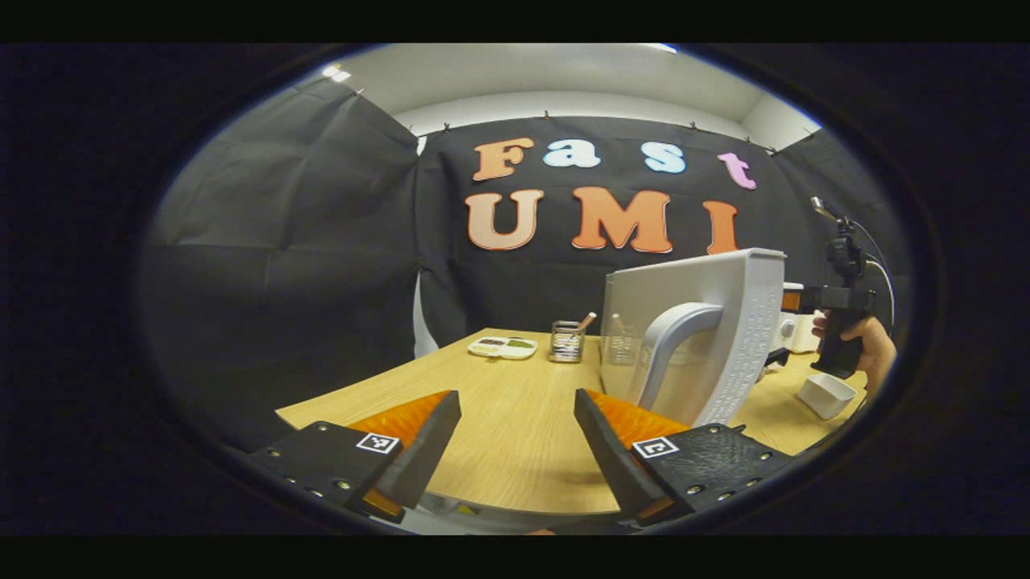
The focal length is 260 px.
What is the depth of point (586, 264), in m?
0.92
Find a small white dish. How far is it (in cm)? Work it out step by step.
Pixel: (503, 347)
Edge pixels: (467, 347), (537, 349)
Size in pixels = √((537 − 467)² + (349 − 347)²) = 70 px
Real size ≈ 17.1 cm
Distance = focal length × real size ÷ size in pixels = 260 × 17.1 ÷ 70 = 63.5 cm
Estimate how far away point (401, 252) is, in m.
1.02
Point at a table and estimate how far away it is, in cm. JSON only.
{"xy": [515, 449], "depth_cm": 23.8}
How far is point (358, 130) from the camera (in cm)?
68.3
